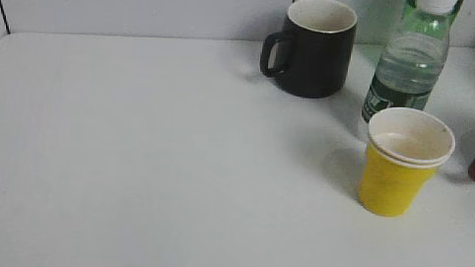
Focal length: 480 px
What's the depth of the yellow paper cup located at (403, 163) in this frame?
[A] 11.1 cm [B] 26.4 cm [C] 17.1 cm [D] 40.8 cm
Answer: D
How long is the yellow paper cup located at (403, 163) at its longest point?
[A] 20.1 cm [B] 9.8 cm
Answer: B
